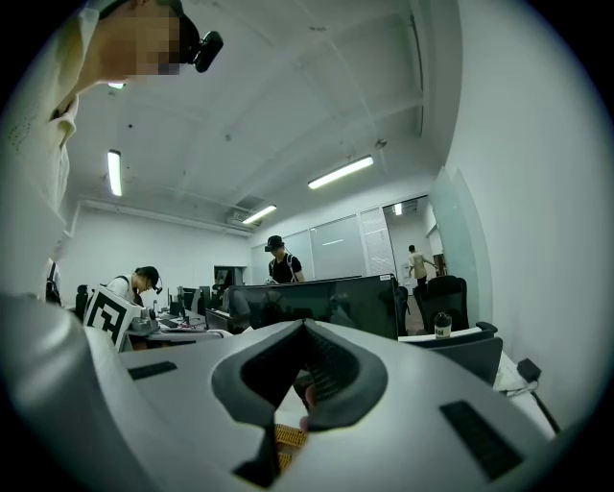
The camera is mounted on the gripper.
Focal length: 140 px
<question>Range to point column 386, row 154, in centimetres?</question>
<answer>247.9 centimetres.</answer>
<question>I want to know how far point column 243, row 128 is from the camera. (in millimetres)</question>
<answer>1811 millimetres.</answer>
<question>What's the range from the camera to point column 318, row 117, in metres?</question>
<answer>1.890 metres.</answer>
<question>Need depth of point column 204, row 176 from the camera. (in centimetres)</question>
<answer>254.1 centimetres.</answer>
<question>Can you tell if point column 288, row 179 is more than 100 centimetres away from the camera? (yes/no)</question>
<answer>Yes.</answer>
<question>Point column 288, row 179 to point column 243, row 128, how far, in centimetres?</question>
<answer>156.6 centimetres.</answer>
